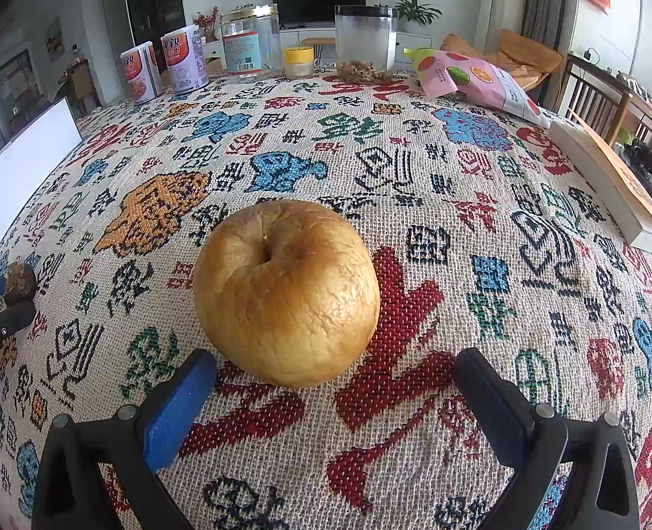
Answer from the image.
the surface at (x=213, y=144) observed depth (inches): 8.9
true distance the surface at (x=539, y=80) to the surface at (x=364, y=77) (inches): 65.6
farther from camera (the surface at (x=364, y=77) vs the surface at (x=458, y=270)): surface at (x=364, y=77)
